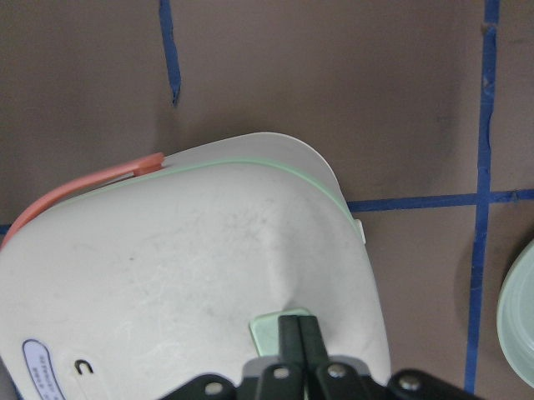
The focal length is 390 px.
Check the distance from my fingertips to the lid at (516,300).
A. 91.2 cm B. 48.6 cm C. 171.1 cm D. 25.9 cm
Answer: D.
